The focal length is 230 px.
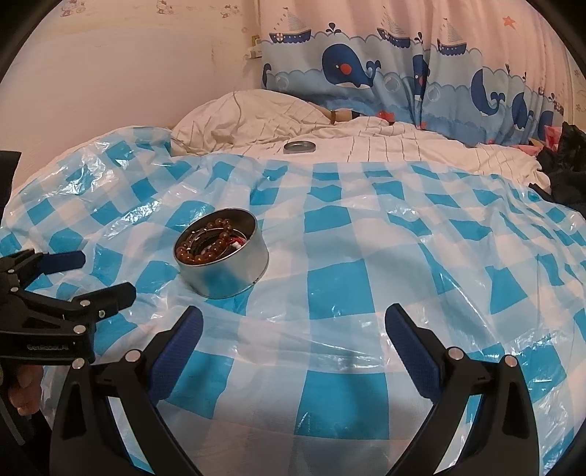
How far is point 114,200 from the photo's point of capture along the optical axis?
322mm

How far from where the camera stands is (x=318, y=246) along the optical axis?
23.6cm

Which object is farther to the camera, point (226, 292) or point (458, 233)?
point (458, 233)

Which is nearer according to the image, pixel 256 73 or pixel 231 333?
pixel 231 333

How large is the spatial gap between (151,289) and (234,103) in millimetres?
846

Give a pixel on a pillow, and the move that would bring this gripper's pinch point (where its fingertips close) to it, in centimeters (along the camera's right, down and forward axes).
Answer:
(242, 114), offset (-20.9, -56.4, 64.2)

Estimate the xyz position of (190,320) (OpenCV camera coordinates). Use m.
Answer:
(-0.048, 0.034, 0.092)

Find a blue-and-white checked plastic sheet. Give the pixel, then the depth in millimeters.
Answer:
[337, 278], 201 millimeters

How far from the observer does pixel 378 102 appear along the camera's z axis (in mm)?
809

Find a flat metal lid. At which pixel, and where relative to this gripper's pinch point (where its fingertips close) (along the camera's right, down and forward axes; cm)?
(299, 147), offset (1.6, -34.1, 52.2)

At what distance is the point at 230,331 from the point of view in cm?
16.6

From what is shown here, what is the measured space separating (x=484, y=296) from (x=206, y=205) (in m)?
0.354

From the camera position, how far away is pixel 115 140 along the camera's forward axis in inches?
13.26

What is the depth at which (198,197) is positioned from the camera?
0.999ft

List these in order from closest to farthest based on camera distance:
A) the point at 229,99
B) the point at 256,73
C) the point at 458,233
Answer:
the point at 458,233, the point at 229,99, the point at 256,73

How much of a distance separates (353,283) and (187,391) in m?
0.165

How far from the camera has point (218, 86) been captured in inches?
38.71

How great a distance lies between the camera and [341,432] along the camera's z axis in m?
0.098

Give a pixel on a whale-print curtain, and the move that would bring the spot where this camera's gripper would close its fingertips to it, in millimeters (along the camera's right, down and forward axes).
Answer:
(385,73), offset (395, -786, 576)

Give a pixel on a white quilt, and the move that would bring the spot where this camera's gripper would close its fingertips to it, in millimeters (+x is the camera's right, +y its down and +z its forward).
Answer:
(403,147), offset (346, -351, 476)

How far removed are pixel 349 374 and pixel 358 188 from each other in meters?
0.311

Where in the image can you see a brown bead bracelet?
[198, 256]

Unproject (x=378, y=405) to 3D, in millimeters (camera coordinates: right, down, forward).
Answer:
(56, 105, 112)
